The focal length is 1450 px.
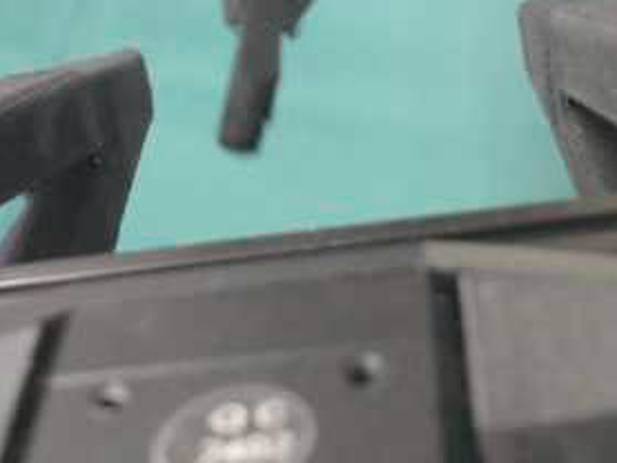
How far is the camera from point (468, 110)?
639 millimetres

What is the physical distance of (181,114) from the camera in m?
0.632

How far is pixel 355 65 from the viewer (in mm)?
664

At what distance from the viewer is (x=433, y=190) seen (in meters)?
0.601

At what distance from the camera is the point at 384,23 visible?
68.6 centimetres

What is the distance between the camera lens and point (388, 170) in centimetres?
61.1

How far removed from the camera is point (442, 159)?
0.617 metres

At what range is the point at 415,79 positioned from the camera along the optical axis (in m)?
0.654

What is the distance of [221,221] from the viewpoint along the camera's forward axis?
58.8cm
